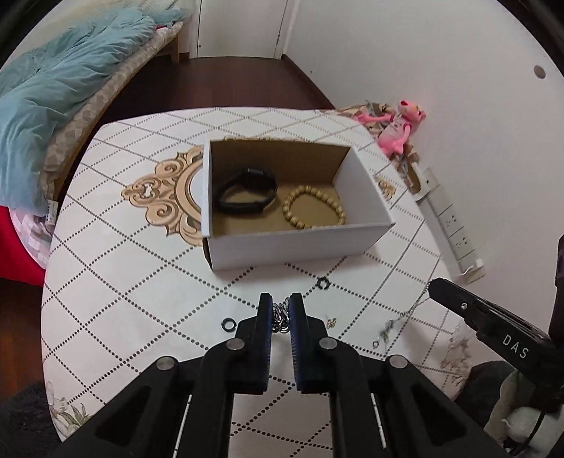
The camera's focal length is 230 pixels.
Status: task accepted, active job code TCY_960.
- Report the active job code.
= TCY_960
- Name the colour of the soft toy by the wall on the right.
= Pink
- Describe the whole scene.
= A table with a white diamond-patterned cover stands in a room with a dark reddish-brown floor. On it is an open box holding a black ring-shaped item and a beaded loop, with a few small objects scattered nearby. Black gripper fingers reach in from the bottom, another robotic arm is at the right, and a bed with blue bedding is at the upper left.
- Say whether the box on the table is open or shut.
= Open
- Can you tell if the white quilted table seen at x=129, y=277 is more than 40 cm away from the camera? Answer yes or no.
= No.
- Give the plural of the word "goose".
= The plural of "goose" is "geese".
